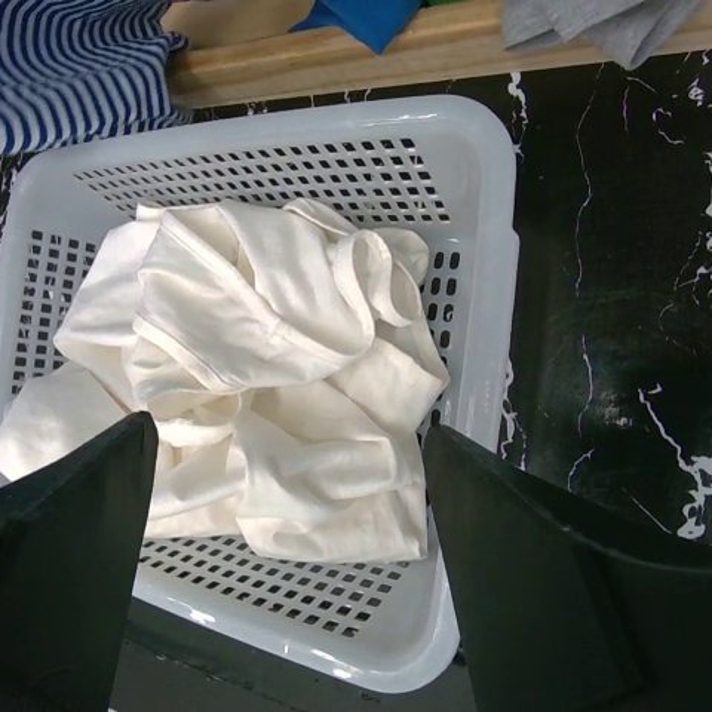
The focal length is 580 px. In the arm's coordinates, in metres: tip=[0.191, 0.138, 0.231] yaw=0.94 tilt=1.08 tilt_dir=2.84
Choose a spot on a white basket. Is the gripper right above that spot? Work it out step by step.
White basket: at (422, 163)
Going straight down, the gripper lands at: (491, 432)
Gap right in the picture ≈ -0.009 m
Gap up in the picture ≈ 0.135 m
Picture right, in the arm's axes = (cos(yaw), sin(yaw)) = (cos(0.94), sin(0.94)) = (0.590, 0.808)
Picture up, in the arm's axes = (-sin(yaw), cos(yaw)) = (-0.808, 0.590)
Move = gap right × picture right + gap up × picture up = -0.009 × (0.590, 0.808) + 0.135 × (-0.808, 0.590) = (-0.114, 0.072) m
Target = tip + move = (0.191, 0.138) + (-0.114, 0.072) = (0.077, 0.210) m
Length of the move = √((-0.114)² + 0.072²) = 0.135 m
Lined up (within 0.02 m)? 0.135 ≥ 0.02, so no
